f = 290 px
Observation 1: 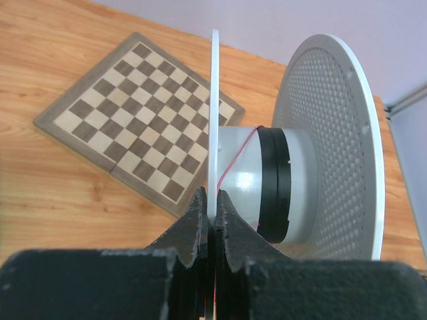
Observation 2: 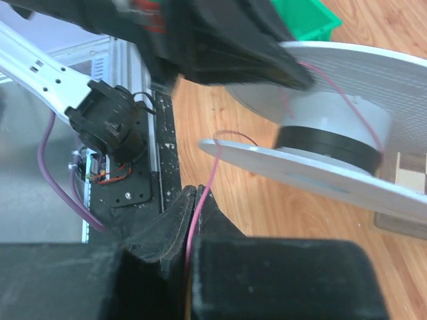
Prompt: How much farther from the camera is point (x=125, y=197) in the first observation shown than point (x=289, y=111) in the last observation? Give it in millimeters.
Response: 264 millimeters

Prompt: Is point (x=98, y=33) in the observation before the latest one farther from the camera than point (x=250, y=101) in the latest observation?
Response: yes

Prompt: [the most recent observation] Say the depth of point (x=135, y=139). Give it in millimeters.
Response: 443 millimeters

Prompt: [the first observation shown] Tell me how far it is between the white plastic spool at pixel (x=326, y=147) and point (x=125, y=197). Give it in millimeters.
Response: 401 millimeters

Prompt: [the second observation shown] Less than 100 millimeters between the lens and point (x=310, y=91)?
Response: no

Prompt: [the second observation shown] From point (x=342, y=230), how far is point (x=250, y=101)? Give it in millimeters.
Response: 241 millimeters

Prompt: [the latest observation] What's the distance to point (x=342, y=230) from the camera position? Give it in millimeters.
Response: 389 millimeters

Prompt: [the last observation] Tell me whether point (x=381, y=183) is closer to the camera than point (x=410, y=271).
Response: yes

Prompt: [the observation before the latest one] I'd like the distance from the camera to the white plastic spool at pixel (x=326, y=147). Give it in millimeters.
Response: 149 millimeters

